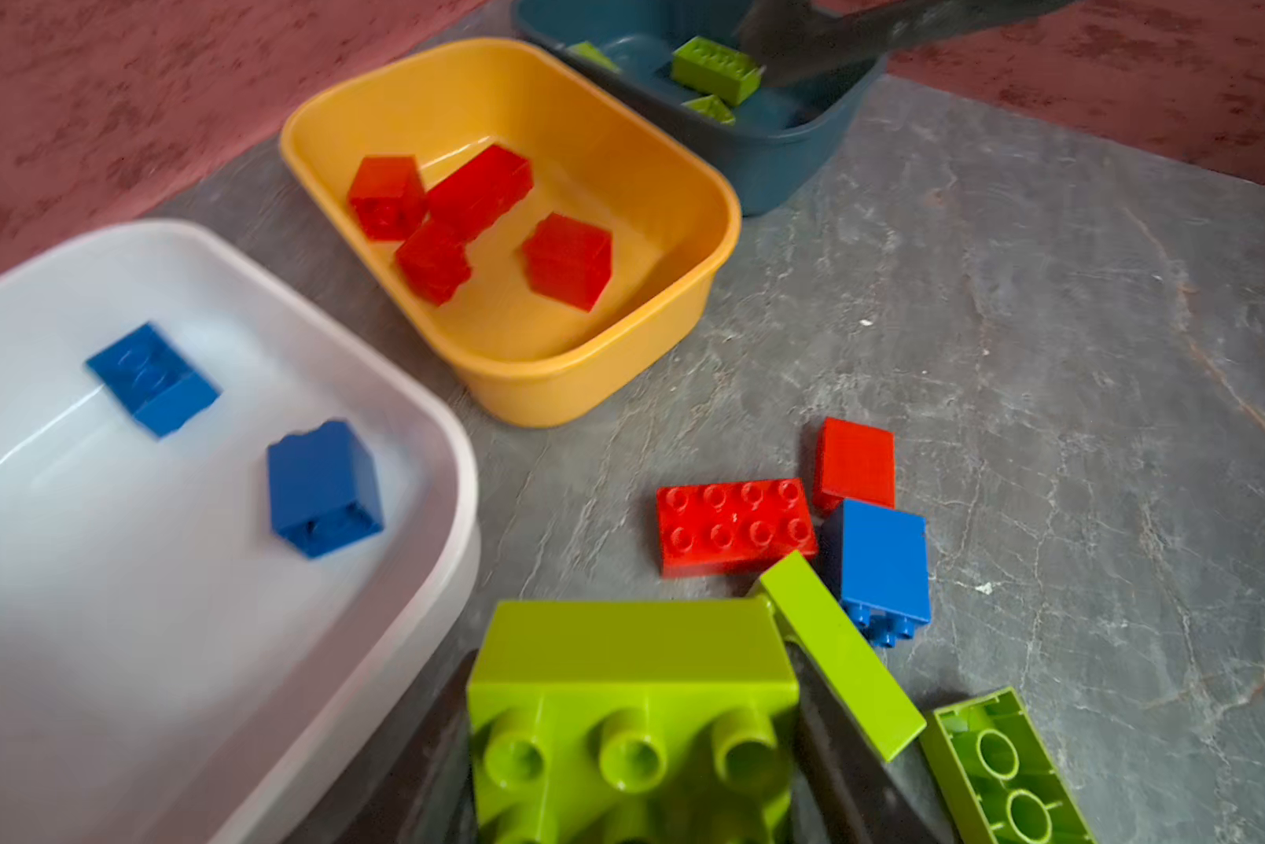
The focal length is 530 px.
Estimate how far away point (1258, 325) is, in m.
0.309
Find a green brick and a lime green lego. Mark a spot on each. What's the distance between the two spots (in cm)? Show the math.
Green brick: pixel (632, 705), depth ≈ 7.3 cm
Lime green lego: pixel (1005, 791), depth ≈ 17.2 cm
Gap across the image ≈ 14.8 cm
Depth gap = 17.2 - 7.3 = 9.9 cm
Total distance = √(gap across the image² + depth gap²) = √(14.8² + 9.9²) = 17.8 cm
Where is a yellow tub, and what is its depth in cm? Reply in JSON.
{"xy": [632, 168], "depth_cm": 31.7}
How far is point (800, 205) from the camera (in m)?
0.364
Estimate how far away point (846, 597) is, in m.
0.195
